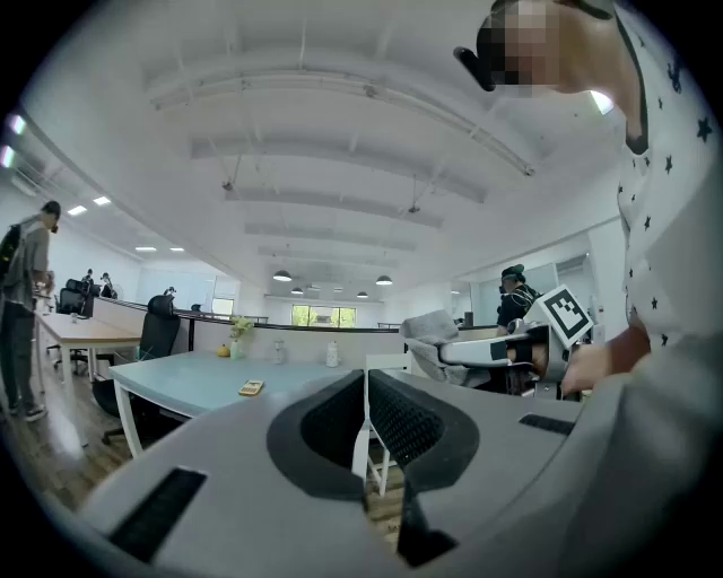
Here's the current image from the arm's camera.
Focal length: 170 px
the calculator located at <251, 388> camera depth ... 0.57 m
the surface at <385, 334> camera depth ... 1.38 m
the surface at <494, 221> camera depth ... 2.89 m
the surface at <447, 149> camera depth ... 2.12 m
